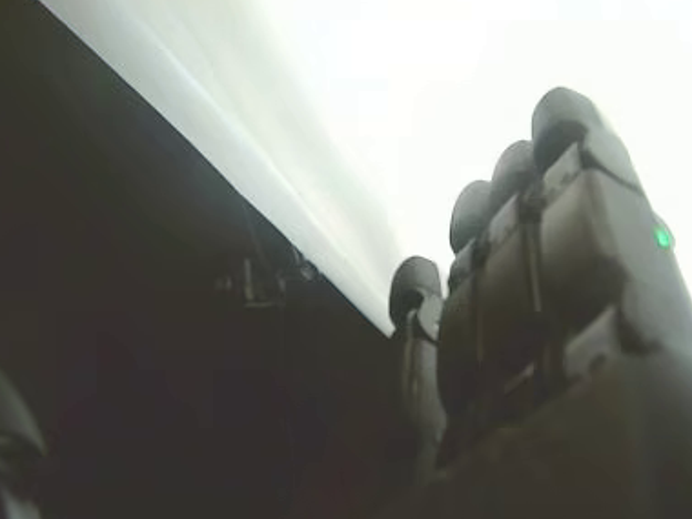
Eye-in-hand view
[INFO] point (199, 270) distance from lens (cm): 59.1
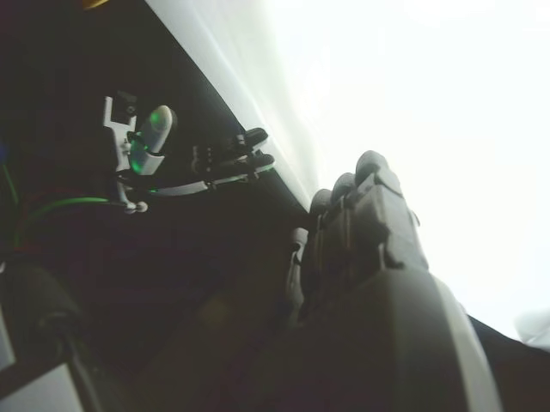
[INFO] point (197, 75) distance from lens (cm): 46.7
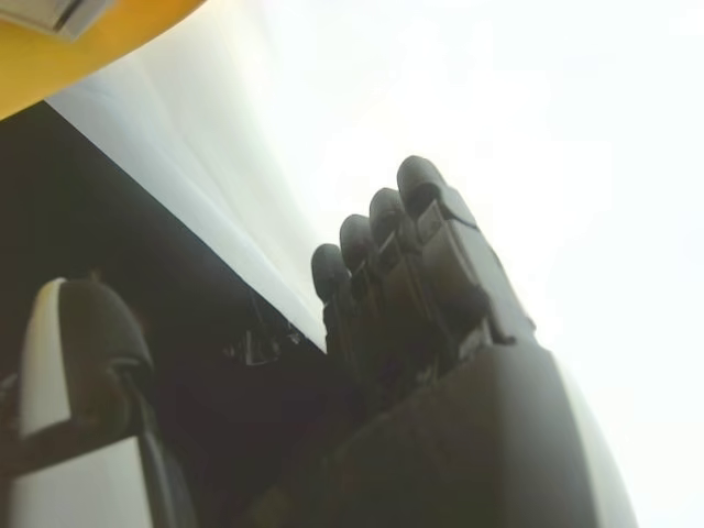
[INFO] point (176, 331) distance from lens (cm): 42.5
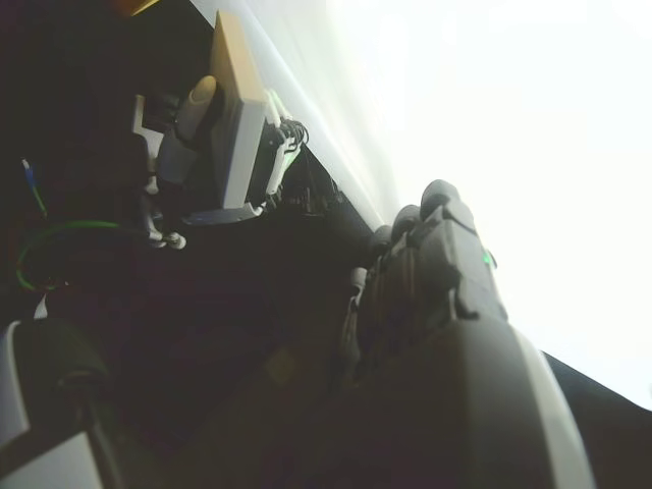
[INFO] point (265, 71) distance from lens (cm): 44.7
